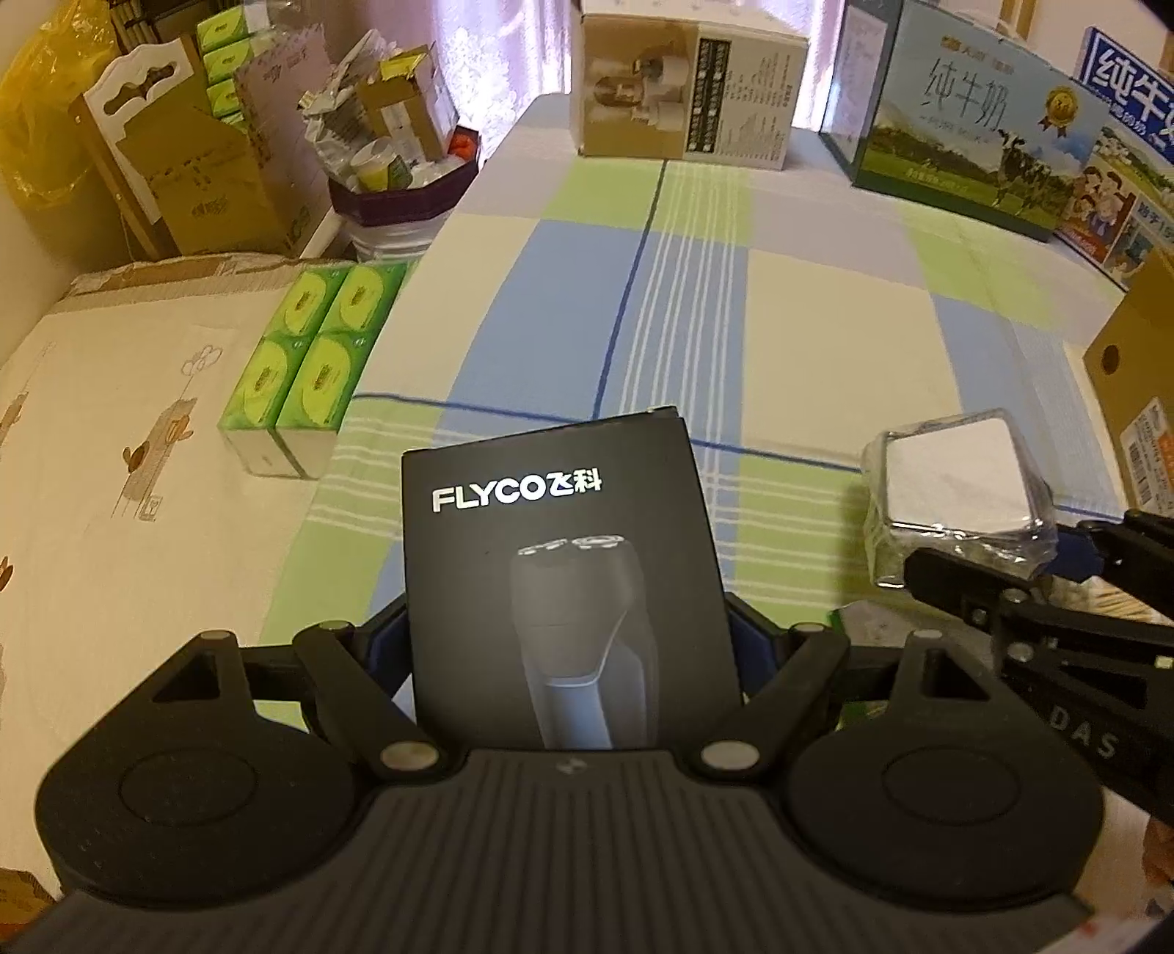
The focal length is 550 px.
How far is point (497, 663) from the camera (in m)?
0.119
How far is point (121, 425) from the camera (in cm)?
62.7
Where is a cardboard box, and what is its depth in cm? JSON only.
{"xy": [666, 78], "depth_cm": 34.7}
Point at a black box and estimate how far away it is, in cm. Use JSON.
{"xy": [569, 610], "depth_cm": 12.3}
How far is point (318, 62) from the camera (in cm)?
78.6
